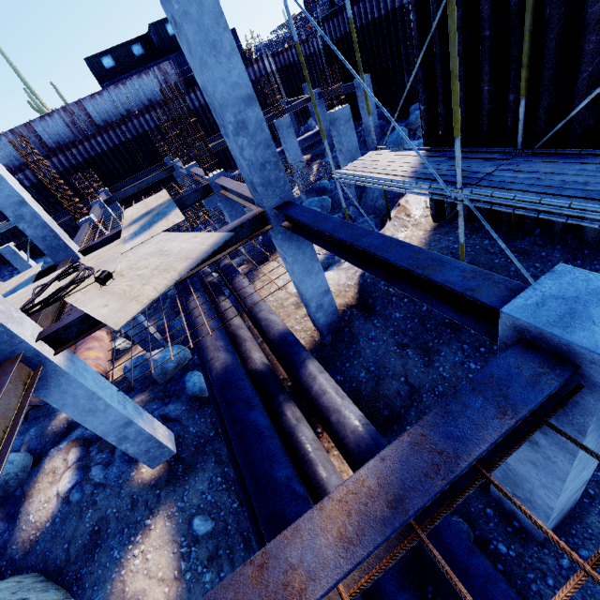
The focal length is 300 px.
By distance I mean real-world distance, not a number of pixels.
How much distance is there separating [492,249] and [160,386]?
33.2 feet

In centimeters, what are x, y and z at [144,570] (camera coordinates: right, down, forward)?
(-296, 516, 572)

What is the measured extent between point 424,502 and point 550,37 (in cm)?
638

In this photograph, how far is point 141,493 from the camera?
6.94 metres

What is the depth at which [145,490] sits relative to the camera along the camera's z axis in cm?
698

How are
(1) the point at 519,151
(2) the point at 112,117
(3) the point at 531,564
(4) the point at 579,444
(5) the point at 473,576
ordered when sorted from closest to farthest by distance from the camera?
(4) the point at 579,444
(5) the point at 473,576
(3) the point at 531,564
(1) the point at 519,151
(2) the point at 112,117

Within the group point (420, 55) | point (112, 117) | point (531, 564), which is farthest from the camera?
point (112, 117)

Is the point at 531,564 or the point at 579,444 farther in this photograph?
the point at 531,564

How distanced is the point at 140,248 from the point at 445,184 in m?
6.41

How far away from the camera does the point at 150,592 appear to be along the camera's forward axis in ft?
17.9

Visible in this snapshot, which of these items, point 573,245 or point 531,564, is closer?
point 531,564

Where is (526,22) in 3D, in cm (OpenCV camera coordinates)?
(330, -404, 438)

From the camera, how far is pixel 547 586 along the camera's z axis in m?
3.27

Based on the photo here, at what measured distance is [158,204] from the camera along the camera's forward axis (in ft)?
31.4

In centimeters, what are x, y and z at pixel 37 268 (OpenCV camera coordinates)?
(-783, -94, 896)

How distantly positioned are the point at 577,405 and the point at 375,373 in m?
4.77

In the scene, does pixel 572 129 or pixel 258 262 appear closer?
pixel 572 129

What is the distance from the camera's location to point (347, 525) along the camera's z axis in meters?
1.53

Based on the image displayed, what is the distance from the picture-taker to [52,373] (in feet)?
16.5

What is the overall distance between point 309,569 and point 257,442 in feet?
10.0

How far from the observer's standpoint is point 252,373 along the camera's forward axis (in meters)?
6.34

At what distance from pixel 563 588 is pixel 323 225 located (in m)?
3.83

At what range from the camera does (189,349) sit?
11.0m
